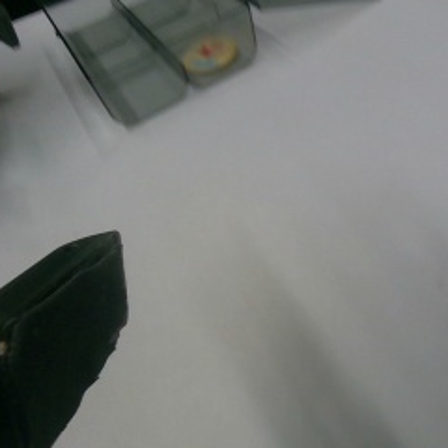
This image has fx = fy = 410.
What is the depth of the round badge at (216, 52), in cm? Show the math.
Physical size ≈ 4.5 cm
Endpoints: (183, 63), (236, 46)
Size in the image = √((236 − 183)² + (63 − 46)²) = 56 px
Distance = focal length × physical size ÷ size in the image = 410 × 4.5 ÷ 56 = 32.9 cm
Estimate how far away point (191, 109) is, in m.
0.299
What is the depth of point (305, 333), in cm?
19.0
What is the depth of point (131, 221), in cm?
24.5
